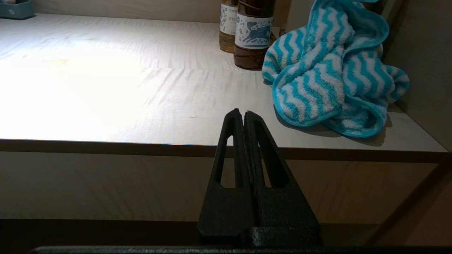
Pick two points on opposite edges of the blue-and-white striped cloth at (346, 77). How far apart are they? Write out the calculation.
Actual size ≈ 18.1 cm
Edges: (283, 35), (387, 105)
Size in pixels = √((387 - 283)² + (105 - 35)²) = 125 px
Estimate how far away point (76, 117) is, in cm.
29.3
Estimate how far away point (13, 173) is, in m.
0.283
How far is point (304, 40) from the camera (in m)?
0.321
